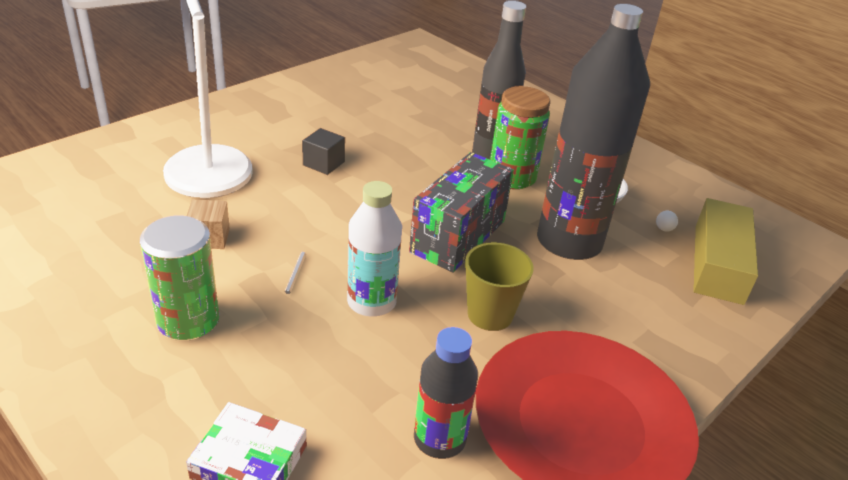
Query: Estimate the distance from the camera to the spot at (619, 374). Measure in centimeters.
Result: The distance between the lens and the spot at (619, 374) is 79.7 cm.
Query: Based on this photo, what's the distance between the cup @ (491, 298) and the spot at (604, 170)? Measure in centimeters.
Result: A straight line from the cup @ (491, 298) to the spot at (604, 170) would be 21.0 cm long.
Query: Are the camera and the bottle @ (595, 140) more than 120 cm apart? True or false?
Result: false
